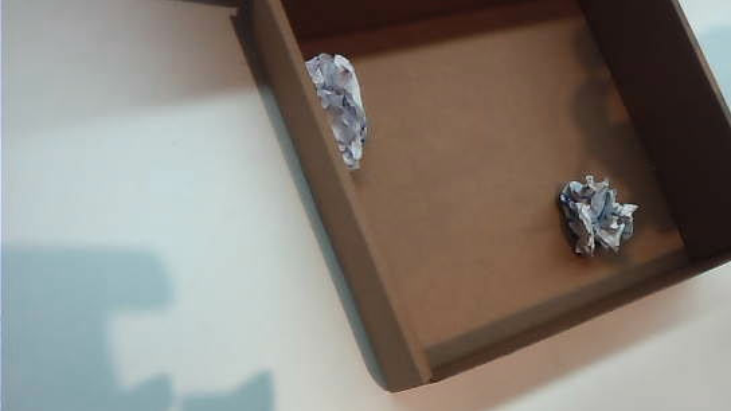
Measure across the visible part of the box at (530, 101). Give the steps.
Physical size ≈ 21.4 cm
Opposite edges: (310, 186), (694, 38)
Size in the image = √((694 - 310)² + (186 - 38)²) = 412 px
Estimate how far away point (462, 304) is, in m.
0.32
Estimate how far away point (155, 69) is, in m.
0.29
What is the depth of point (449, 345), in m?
0.31
